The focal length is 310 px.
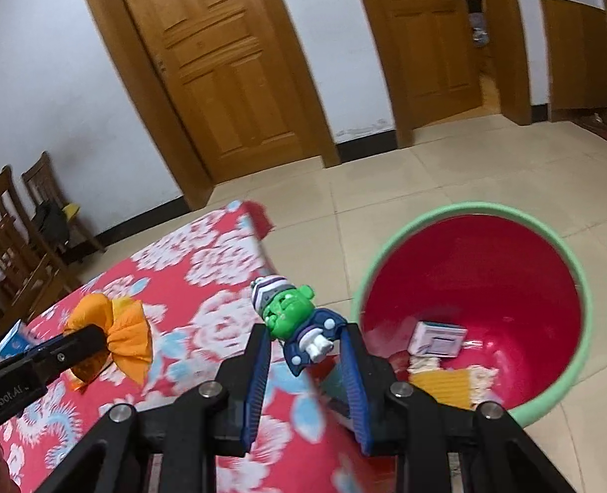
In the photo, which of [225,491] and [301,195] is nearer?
[225,491]

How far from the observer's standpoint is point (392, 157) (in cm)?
160.1

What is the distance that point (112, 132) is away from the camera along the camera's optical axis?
4.969 ft

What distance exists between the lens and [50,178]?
1.569 meters

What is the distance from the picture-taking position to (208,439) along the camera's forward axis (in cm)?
6.0

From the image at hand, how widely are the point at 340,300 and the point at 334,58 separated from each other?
1.182m

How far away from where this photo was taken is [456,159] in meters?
1.402

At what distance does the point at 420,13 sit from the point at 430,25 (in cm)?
10.8

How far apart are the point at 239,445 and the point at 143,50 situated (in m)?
2.081

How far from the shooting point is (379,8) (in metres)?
1.148

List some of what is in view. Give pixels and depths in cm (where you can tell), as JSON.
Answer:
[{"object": "blue carton", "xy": [12, 343]}, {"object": "peel", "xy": [124, 333], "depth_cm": 17.0}, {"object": "small white box", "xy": [437, 340], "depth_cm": 41.2}]

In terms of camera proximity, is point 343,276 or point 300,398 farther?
point 343,276

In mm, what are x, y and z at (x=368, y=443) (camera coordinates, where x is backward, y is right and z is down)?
(-62, 16, 48)

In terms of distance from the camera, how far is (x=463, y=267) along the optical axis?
14.23 inches

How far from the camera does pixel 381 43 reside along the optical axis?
1.274 metres

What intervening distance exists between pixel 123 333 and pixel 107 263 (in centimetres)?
209.1

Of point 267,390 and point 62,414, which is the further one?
point 62,414

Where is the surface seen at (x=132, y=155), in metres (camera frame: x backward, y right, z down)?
(-1.630, -1.062, -0.576)
